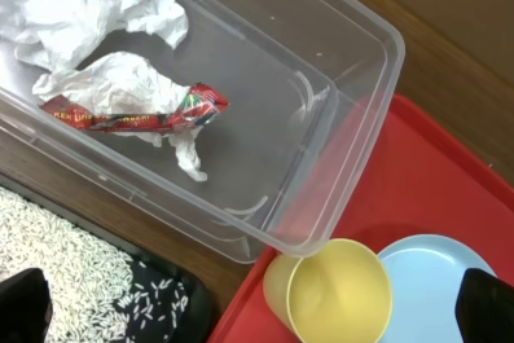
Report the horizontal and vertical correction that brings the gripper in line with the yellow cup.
right: 56 mm, down: 176 mm
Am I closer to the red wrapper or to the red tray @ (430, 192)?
the red wrapper
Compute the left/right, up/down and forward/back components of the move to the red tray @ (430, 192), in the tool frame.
right: 172 mm, down: 155 mm, forward: 281 mm
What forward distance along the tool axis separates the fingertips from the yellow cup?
around 165 mm
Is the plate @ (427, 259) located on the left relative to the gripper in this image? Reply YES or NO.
NO
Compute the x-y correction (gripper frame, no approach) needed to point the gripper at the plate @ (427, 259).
right: 162 mm, down: 201 mm
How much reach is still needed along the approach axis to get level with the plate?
around 236 mm
